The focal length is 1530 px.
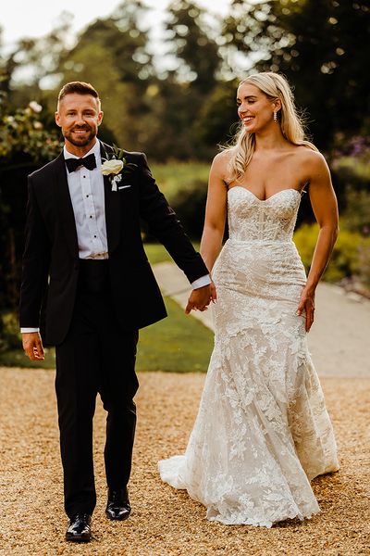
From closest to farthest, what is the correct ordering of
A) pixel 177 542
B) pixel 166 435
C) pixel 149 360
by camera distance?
pixel 177 542
pixel 166 435
pixel 149 360

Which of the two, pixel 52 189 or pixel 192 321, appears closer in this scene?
pixel 52 189

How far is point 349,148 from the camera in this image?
34281mm

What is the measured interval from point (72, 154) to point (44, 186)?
20 centimetres

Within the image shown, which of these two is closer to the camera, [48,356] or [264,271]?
[264,271]

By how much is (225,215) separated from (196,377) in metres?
6.67

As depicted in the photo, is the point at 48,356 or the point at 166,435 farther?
the point at 48,356

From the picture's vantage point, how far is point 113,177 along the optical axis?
663 centimetres

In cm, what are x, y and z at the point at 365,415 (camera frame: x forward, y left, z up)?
(1120, -132, -100)

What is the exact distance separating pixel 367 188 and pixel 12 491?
101 feet

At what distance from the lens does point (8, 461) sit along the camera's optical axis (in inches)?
361

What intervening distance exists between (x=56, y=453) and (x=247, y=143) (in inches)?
109

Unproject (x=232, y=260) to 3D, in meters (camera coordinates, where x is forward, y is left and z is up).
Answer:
(7.62, -0.24, 0.09)

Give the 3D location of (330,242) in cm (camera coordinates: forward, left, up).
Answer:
(756, -72, 18)

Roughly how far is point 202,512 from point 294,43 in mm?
28001

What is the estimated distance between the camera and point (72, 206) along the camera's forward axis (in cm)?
662

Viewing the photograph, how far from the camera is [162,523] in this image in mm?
7047

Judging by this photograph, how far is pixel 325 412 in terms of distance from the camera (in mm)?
8143

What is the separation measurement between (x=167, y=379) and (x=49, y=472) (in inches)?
209

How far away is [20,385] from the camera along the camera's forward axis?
13.4 metres

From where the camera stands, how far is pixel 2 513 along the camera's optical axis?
7401 millimetres

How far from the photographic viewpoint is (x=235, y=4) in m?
35.1

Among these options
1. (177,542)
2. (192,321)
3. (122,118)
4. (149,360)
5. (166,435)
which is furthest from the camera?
(122,118)
